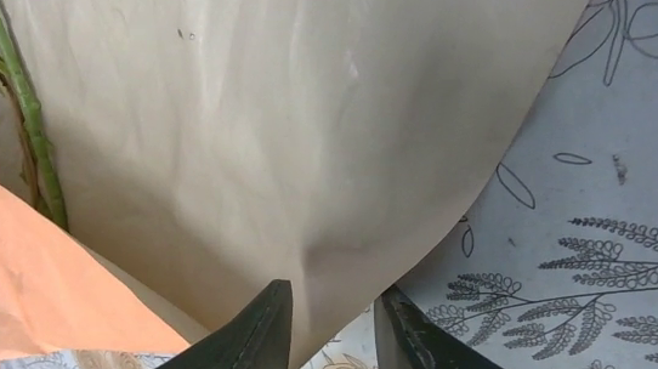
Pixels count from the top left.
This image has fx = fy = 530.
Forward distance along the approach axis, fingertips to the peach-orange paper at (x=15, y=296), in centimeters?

7.5 centimeters

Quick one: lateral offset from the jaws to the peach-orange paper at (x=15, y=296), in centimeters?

Left 17.8 centimeters

